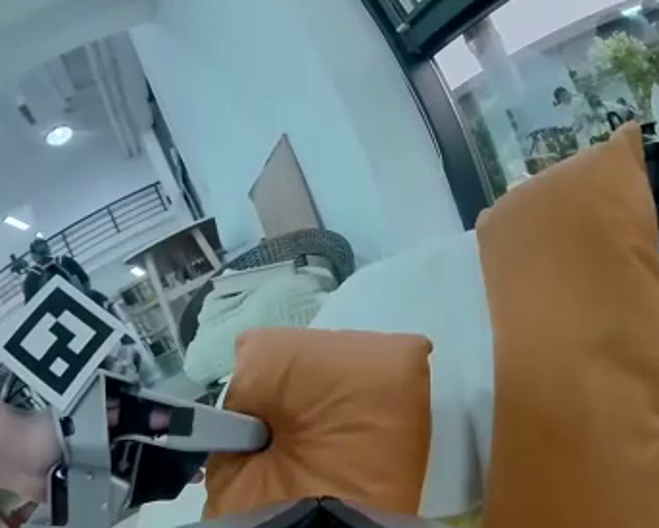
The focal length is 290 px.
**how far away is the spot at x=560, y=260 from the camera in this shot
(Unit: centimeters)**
Looks like 18.8 cm.

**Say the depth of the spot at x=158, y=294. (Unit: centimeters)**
158.8 cm from the camera.

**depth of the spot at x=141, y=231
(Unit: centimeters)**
I'd say 594.9 cm.

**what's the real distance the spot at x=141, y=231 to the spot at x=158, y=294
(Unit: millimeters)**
I'd say 5460 mm.

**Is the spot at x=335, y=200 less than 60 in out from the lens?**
yes

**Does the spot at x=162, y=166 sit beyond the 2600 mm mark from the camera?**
yes

